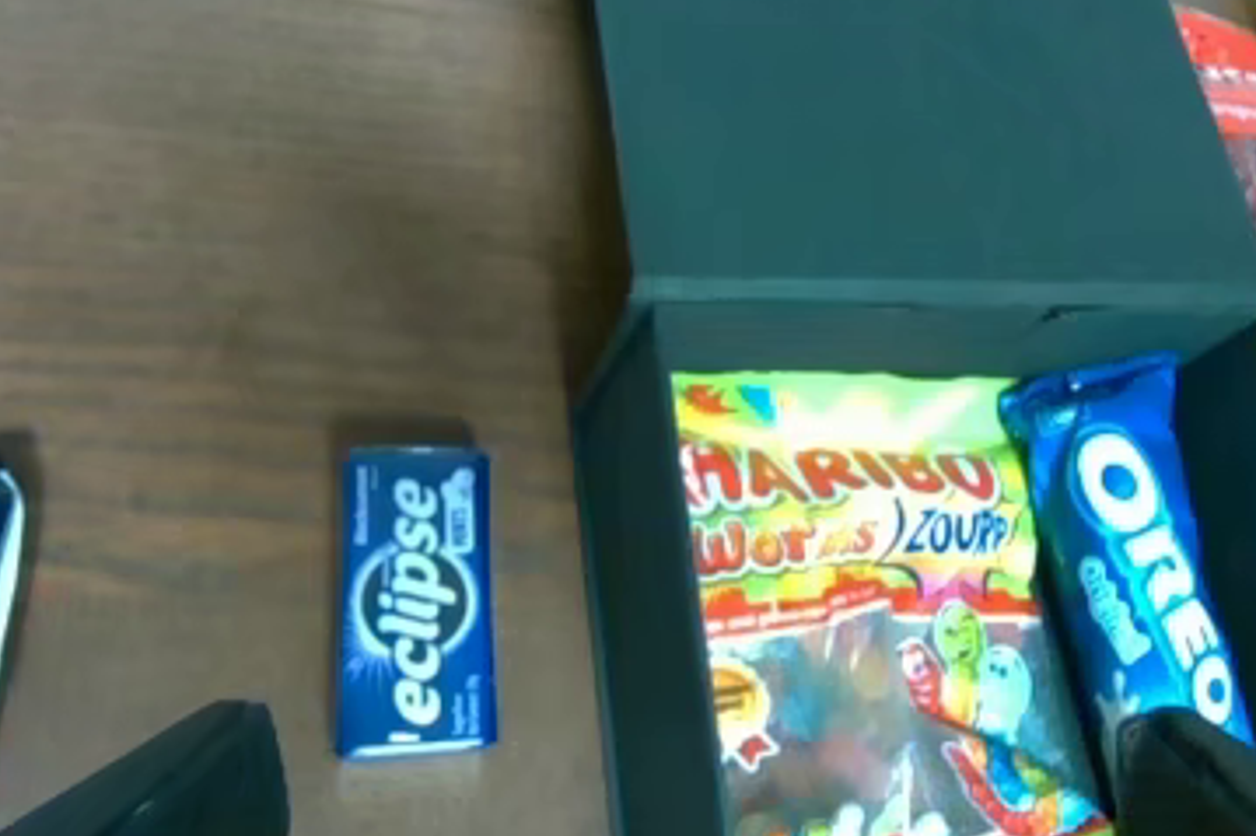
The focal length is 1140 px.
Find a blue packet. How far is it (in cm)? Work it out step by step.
Location: (1093, 414)
Endpoints: (1057, 579), (1198, 549)
Size in pixels = √((1198 - 1057)² + (579 - 549)²) = 144 px
Physical size ≈ 4.1 cm
Distance from the camera = focal length · physical size / size in pixels = 1140 · 4.1 / 144 = 32.5 cm
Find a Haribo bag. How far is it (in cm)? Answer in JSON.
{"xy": [921, 834], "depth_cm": 28.6}
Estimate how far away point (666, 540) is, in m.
0.266
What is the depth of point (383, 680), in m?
0.277
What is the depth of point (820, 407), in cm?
33.2
